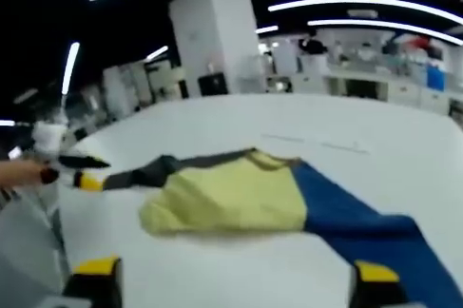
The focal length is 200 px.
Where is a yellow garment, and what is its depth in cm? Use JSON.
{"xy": [248, 194], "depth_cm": 29.4}
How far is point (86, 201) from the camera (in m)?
0.428
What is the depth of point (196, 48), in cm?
266.9
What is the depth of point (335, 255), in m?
0.205
